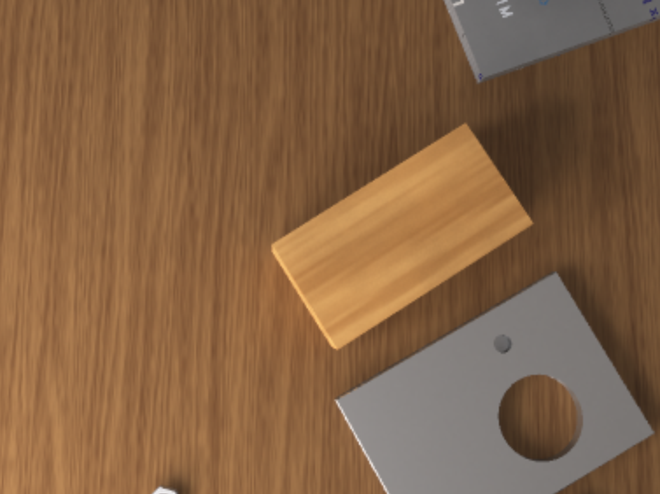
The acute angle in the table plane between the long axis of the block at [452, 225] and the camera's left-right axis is 32°.
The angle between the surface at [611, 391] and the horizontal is 0°.
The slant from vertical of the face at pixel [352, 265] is 90°.
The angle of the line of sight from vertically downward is 6°.
